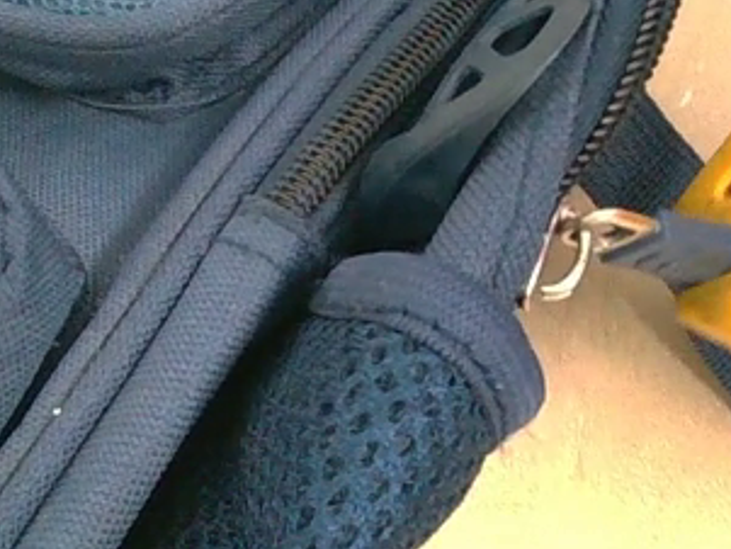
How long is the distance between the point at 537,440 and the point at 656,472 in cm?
2.3

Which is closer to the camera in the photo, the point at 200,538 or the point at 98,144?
the point at 200,538

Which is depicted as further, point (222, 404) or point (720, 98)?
point (720, 98)

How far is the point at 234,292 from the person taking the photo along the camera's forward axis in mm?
110

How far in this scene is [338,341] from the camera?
0.094 m

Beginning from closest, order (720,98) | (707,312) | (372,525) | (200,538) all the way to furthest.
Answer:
(372,525), (200,538), (707,312), (720,98)

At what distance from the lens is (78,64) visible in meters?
0.131

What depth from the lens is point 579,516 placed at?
186mm

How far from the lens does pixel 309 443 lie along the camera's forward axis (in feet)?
0.287

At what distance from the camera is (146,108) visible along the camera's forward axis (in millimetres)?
138

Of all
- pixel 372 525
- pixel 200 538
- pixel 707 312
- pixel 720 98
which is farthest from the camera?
pixel 720 98

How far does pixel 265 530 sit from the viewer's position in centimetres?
8.6

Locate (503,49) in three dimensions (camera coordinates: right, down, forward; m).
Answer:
(0.017, -0.028, 0.119)

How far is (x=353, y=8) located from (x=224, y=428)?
0.215 feet

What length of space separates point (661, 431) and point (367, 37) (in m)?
0.105

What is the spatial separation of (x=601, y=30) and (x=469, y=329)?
5.2 centimetres

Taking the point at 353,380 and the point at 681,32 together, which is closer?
the point at 353,380

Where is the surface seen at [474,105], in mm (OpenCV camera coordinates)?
(12, -19, 110)

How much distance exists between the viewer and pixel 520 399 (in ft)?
0.307

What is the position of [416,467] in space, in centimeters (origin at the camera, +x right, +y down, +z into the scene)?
(0.4, 1.7, 8.5)

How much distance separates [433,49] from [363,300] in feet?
0.178

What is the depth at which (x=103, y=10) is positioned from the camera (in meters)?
0.130

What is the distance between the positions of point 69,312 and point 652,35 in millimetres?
84
